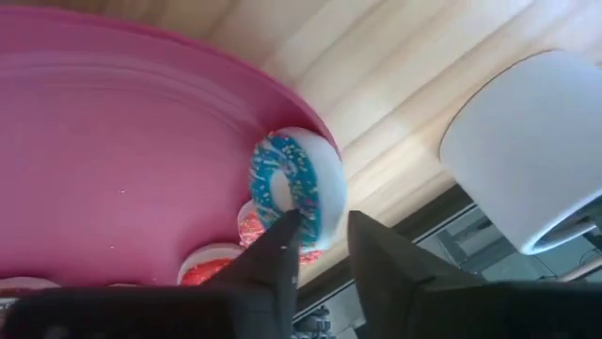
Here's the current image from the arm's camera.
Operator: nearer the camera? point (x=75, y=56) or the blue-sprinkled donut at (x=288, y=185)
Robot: Point (x=75, y=56)
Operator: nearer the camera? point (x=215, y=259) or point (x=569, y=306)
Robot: Point (x=569, y=306)
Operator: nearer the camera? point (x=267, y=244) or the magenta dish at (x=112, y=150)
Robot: Point (x=267, y=244)
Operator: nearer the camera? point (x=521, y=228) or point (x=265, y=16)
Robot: Point (x=265, y=16)
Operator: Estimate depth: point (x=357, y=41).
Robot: 11.7 cm
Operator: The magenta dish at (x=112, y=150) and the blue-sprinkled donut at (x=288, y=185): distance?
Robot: 6.4 cm
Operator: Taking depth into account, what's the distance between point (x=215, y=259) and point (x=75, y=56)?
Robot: 11.2 cm
